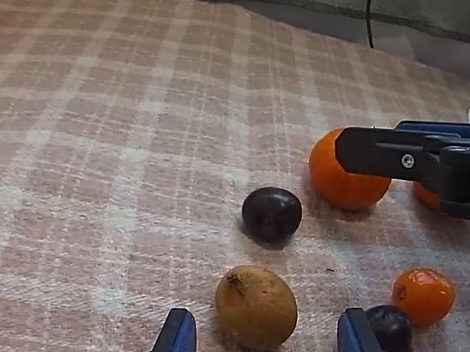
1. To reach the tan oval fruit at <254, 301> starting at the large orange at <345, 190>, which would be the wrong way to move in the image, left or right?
right
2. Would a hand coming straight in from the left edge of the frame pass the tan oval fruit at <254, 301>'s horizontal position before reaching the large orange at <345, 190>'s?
yes
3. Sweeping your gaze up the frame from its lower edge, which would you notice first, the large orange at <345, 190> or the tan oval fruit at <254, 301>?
the tan oval fruit
